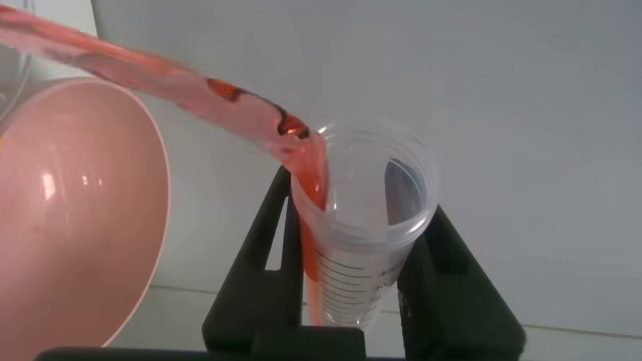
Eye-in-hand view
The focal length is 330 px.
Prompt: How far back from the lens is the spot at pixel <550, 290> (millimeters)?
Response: In this image, the depth of the spot at pixel <550, 290> is roughly 360 mm.

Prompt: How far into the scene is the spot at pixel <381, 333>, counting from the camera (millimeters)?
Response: The range from the camera to the spot at pixel <381, 333> is 399 mm.

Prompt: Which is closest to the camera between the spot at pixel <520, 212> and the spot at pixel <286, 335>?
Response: From the camera's viewpoint, the closer of the spot at pixel <520, 212> and the spot at pixel <286, 335> is the spot at pixel <286, 335>.

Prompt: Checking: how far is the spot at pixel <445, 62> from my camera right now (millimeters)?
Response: The camera is separated from the spot at pixel <445, 62> by 257 mm.

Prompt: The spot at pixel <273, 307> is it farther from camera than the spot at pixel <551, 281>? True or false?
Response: False.

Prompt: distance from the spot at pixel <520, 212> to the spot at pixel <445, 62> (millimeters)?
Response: The straight-line distance between the spot at pixel <520, 212> and the spot at pixel <445, 62> is 168 mm.

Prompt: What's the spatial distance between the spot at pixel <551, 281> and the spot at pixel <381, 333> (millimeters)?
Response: As the crow flies, the spot at pixel <551, 281> to the spot at pixel <381, 333> is 199 mm.

